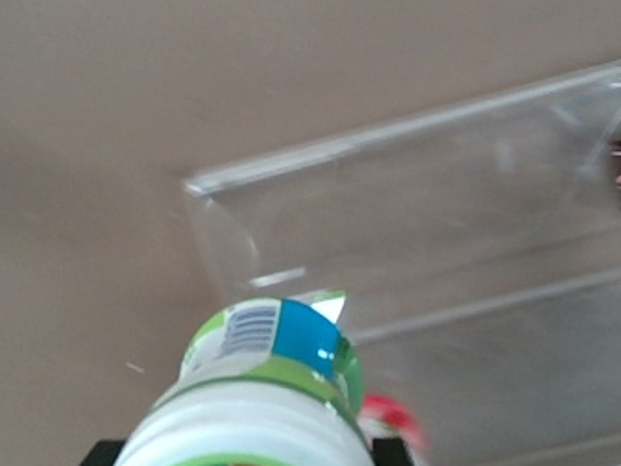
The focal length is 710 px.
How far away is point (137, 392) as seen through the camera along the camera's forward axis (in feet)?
1.405

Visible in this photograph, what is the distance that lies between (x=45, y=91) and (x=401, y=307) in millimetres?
234

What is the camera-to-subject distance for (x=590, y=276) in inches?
15.94

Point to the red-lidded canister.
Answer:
(396,428)

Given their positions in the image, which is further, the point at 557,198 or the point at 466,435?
the point at 466,435

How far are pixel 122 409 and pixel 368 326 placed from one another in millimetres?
157

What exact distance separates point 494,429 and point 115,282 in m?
0.239

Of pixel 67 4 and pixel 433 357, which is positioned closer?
pixel 67 4

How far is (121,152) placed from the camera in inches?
15.60

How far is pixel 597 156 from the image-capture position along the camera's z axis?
39.1 centimetres

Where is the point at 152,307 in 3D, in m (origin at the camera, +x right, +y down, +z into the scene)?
(-0.093, 0.044, 0.416)

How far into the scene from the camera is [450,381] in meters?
0.420

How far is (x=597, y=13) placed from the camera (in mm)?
375

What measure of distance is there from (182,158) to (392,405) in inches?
6.96

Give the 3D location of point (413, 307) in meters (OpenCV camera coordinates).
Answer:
(0.059, 0.043, 0.412)

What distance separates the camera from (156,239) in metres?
0.407

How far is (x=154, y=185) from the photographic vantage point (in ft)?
1.312

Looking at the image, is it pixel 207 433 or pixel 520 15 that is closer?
pixel 207 433
